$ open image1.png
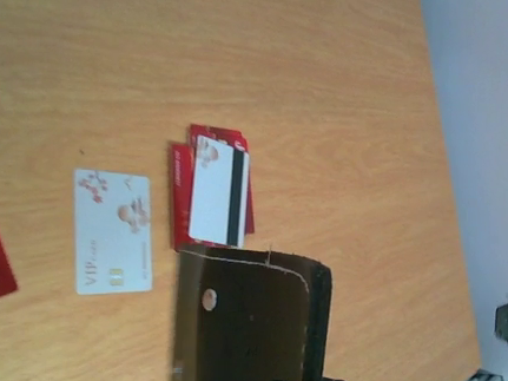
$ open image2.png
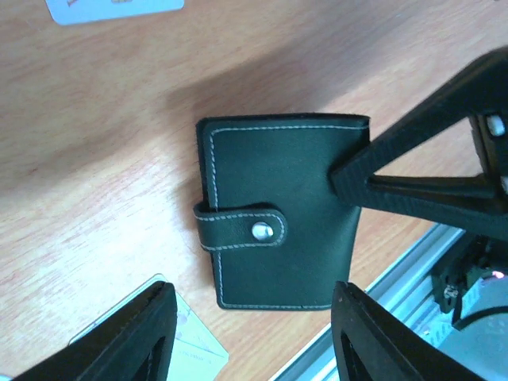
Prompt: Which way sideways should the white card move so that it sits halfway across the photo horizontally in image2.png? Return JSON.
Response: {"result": "right"}

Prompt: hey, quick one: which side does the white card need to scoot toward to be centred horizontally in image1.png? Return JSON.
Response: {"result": "right"}

